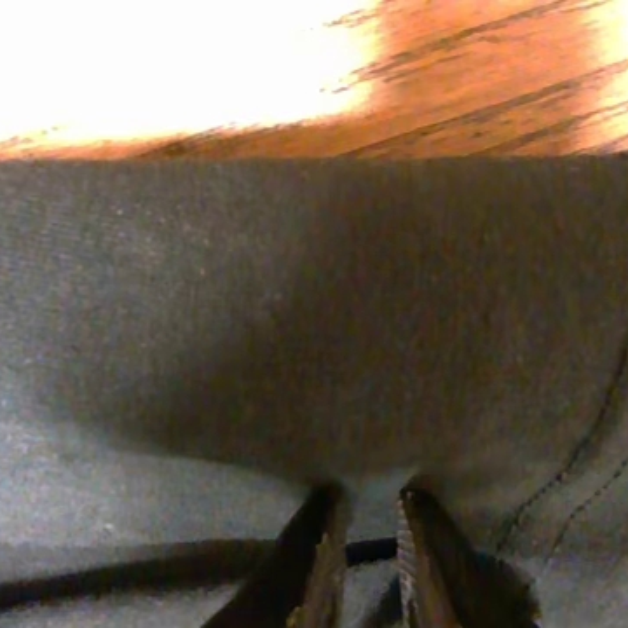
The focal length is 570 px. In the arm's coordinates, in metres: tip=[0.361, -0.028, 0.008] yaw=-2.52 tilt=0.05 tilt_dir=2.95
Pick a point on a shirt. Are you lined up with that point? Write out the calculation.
Shirt: at (255, 297)
Spot straight below the gripper: (368, 506)
Error right in the picture ≈ -0.016 m
Error up in the picture ≈ 0.039 m
Picture right, in the arm's axes = (cos(yaw), sin(yaw)) = (cos(-2.52), sin(-2.52)) = (-0.813, -0.582)
Picture up, in the arm's axes = (-sin(yaw), cos(yaw)) = (0.582, -0.813)
Move = error right × picture right + error up × picture up = -0.016 × (-0.813, -0.582) + 0.039 × (0.582, -0.813) = (0.036, -0.022) m
New position = tip + move = (0.361, -0.028) + (0.036, -0.022) = (0.397, -0.050) m
Length of the move = √(0.036² + (-0.022)²) = 0.042 m
Lined up (within 0.02 m)? 0.042 ≥ 0.02, so no
